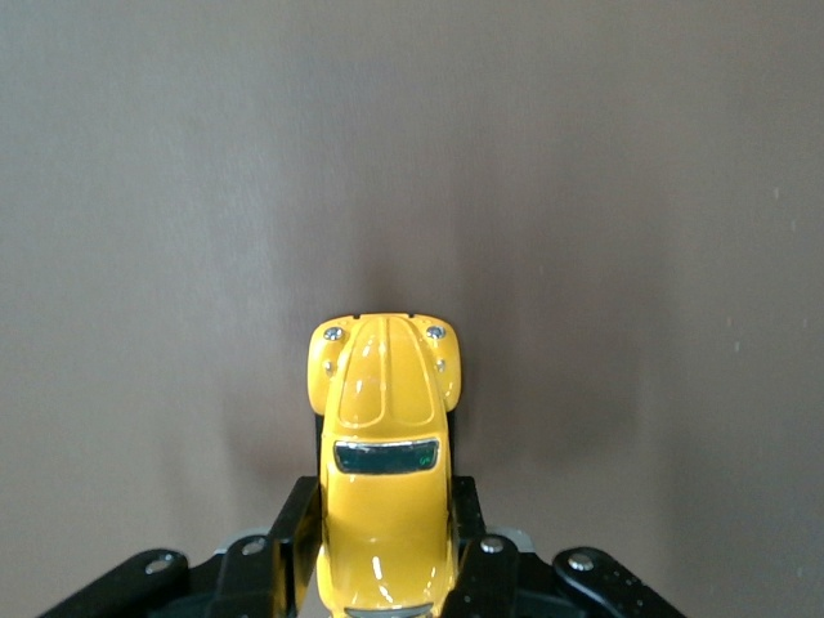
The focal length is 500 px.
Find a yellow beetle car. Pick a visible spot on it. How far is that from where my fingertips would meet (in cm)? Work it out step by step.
Where the fingertips would meet: pixel (384, 503), depth ≈ 16.4 cm
Yellow beetle car: pixel (384, 370), depth ≈ 14.4 cm
Forward = object depth − fingertip depth = 14.4 − 16.4 = -2.0 cm
Right of the fingertips ≈ 0.1 cm
Down from the fingertips ≈ -4.6 cm
Straight-line distance = √(forward² + right² + down²) = √((-2.0)² + 0.1² + (-4.6)²) = 5.0 cm
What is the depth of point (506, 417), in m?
0.175
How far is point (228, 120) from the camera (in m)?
0.158
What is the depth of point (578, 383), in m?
0.175
